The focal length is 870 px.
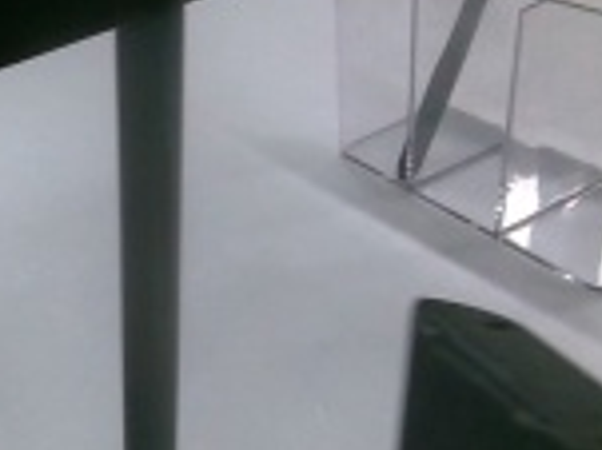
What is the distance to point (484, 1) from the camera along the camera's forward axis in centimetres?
27.6

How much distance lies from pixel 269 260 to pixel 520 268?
3.17 inches

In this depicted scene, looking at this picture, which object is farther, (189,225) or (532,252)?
(189,225)

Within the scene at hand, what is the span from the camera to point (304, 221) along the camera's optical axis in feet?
1.083

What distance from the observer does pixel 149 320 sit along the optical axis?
0.103 m

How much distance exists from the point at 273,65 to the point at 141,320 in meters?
0.357

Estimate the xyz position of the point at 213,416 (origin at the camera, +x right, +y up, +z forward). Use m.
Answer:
(-0.025, -0.055, 0.249)

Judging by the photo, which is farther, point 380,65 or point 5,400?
point 380,65

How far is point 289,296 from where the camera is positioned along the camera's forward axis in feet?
0.964

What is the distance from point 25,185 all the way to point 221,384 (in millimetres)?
157

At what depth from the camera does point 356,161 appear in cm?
35.9

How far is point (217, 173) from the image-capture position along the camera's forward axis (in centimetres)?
36.3

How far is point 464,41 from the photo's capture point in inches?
11.33

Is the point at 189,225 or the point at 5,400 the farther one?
the point at 189,225

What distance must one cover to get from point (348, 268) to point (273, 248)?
0.096ft

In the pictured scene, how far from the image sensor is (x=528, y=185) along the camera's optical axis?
0.956 feet

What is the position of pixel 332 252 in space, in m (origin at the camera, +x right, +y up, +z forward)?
(0.010, -0.010, 0.314)
